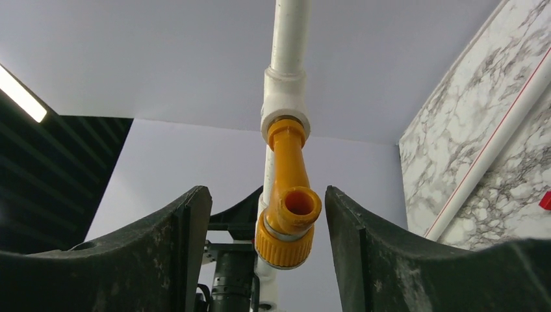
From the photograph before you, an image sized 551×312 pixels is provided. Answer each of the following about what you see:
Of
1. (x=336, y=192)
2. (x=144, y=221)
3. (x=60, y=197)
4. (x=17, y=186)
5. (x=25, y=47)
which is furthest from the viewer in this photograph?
(x=60, y=197)

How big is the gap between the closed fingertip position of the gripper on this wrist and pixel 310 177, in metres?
0.772

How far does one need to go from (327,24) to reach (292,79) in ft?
1.522

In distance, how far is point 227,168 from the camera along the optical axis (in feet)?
3.009

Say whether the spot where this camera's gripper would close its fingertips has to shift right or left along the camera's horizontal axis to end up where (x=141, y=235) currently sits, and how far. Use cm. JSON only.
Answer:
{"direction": "left", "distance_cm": 3.5}

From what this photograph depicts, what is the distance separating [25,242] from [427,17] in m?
2.645

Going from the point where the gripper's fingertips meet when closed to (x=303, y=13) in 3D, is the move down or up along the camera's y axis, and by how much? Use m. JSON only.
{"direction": "up", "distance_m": 0.117}

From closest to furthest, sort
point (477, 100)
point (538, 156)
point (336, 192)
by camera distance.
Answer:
point (336, 192) < point (538, 156) < point (477, 100)

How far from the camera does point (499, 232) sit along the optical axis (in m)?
0.461

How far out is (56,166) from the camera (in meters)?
2.132

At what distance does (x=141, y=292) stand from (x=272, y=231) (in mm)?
88

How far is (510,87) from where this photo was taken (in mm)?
478

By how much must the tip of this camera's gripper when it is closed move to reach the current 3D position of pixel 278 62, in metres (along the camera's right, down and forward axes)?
(0.006, -0.091, 0.064)

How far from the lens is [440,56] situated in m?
0.650

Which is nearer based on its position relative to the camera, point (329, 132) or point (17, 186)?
point (329, 132)

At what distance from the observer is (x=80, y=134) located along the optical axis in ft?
7.624

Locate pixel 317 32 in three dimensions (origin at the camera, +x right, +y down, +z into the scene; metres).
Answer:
(0.090, -0.280, 0.627)

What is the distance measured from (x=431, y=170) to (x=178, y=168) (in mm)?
738

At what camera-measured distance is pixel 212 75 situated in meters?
0.778

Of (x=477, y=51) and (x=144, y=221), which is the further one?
(x=477, y=51)

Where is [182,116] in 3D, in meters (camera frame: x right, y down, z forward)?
(-0.322, -0.141, 0.955)

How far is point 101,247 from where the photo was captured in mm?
72

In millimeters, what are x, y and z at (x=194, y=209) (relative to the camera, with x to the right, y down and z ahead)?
(-36, 22, 121)

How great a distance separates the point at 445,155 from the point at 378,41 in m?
0.302

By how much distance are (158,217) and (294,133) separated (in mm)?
113

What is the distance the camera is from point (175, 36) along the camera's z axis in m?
0.679

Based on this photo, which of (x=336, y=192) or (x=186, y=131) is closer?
(x=336, y=192)
